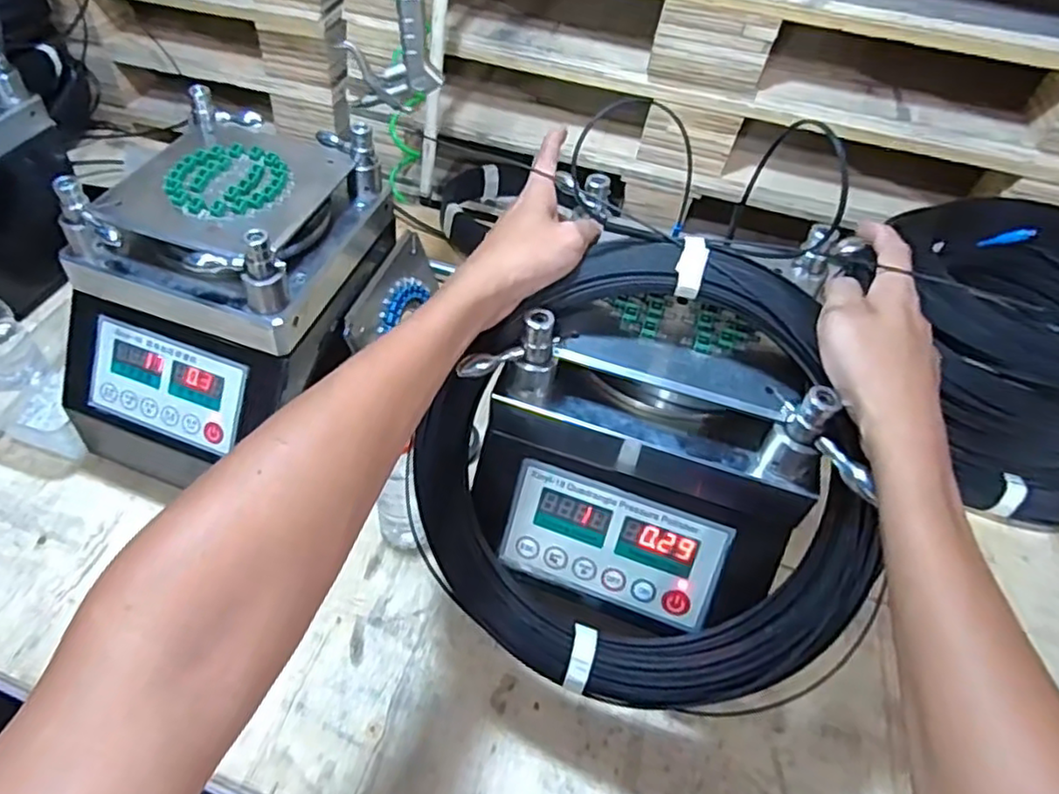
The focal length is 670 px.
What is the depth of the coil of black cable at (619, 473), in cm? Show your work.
Endpoints: (640, 236), (640, 710)
Real size ≈ 31.1 cm
Size in pixels = 710 − 236 = 474 px
Distance = focal length × real size / size in pixels = 670 × 31.1 / 474 = 44.0 cm
